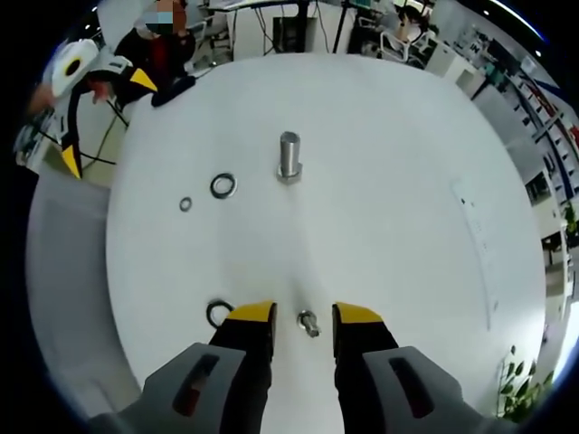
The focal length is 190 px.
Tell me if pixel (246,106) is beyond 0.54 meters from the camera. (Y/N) N
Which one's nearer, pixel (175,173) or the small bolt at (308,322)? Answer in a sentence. Of pixel (175,173) and the small bolt at (308,322), the lower depth value goes to the small bolt at (308,322).
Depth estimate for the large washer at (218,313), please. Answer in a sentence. Looking through the camera, the large washer at (218,313) is about 0.174 meters away.
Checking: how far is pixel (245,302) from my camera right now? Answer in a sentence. From the viewpoint of this photo, pixel (245,302) is 0.180 meters away.
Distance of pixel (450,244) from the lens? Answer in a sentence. Pixel (450,244) is at a depth of 0.215 meters.
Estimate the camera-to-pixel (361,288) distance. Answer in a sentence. The distance between the lens and pixel (361,288) is 0.192 meters.
